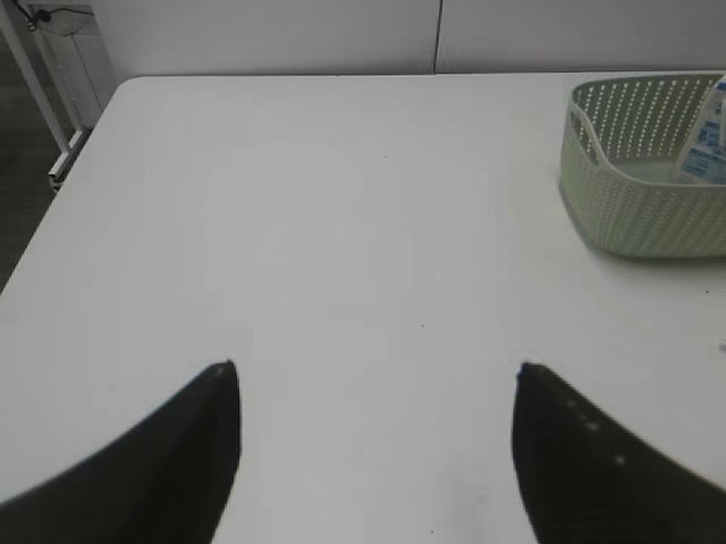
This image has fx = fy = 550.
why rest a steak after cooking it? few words So it keeps its juices
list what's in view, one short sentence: A white table, a pale green basket with a blue and white package in it, two dark gripper fingers, and a metal frame with a black cable in the back corner.
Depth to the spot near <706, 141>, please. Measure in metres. 0.493 meters
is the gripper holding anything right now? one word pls No
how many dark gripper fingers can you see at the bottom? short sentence There are two dark gripper fingers.
